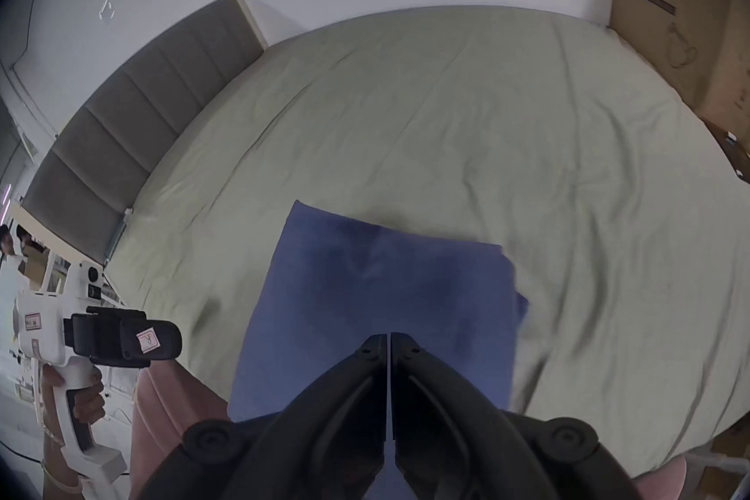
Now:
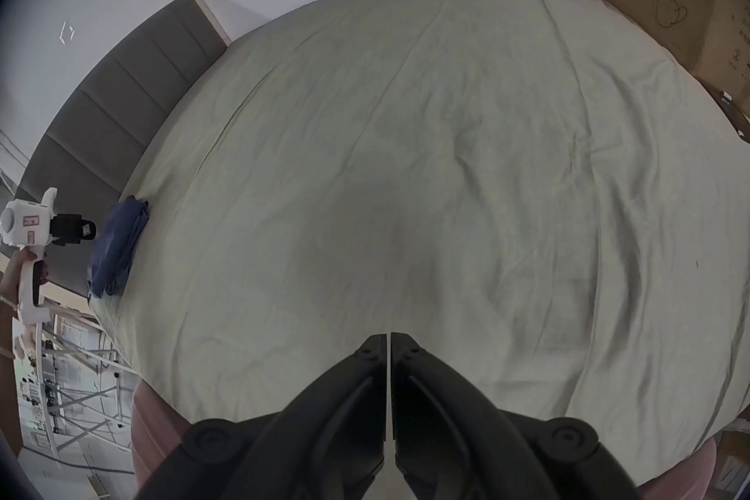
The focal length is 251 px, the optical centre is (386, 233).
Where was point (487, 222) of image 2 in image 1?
[482, 233]
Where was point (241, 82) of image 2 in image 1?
[280, 89]
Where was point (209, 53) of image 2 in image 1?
[247, 55]
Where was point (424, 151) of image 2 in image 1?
[438, 173]
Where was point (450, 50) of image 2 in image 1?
[470, 84]
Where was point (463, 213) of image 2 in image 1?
[463, 225]
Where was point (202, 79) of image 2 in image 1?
[239, 78]
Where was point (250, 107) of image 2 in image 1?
[290, 115]
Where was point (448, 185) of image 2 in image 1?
[454, 202]
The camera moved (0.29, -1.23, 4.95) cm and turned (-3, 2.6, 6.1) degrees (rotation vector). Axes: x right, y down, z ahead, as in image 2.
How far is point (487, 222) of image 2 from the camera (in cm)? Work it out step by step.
In image 1: (482, 233)
Lens distortion: small
Without the rotation = (482, 233) rotated by (3, -2.6, -6.1) degrees = (468, 211)
Parallax in x = 468 - 487 = -19 px
Pixels from centre = 468 - 386 = 82 px
Depth = (focal length · move right - pixels from centre · move ahead) / parallax = (251 · 0.29 - 82 · 4.95) / (-19) = (72.79 - 405.9) / (-19) = -333.11 / (-19) = 17.5 cm
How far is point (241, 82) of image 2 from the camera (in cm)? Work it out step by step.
In image 1: (280, 89)
Lens distortion: too large to triangulate
Depth by eye ≈ 41.2 cm
